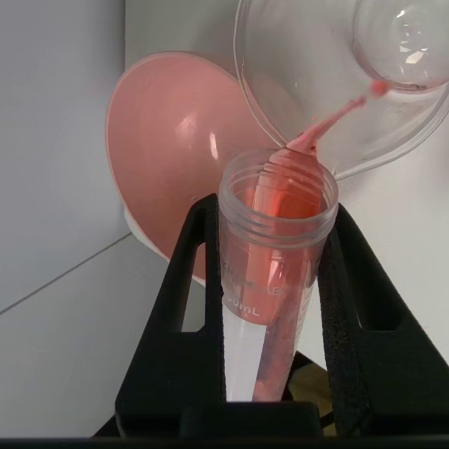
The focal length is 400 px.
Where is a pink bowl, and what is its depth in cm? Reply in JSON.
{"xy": [183, 125], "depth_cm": 29.7}
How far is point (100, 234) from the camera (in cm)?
42.5
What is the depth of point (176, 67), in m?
0.23
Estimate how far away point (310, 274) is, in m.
0.11
